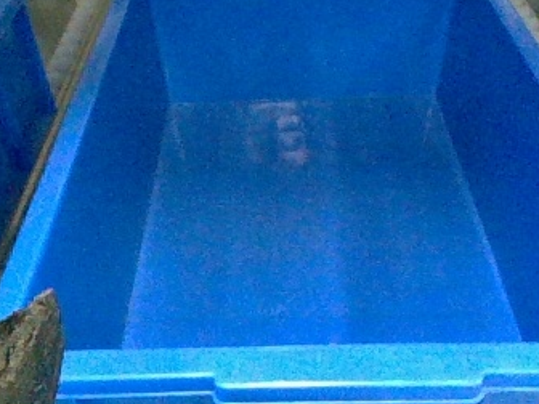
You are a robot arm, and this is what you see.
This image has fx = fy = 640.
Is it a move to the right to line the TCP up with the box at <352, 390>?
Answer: yep
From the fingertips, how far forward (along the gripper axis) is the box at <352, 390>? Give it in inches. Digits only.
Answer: 5.1
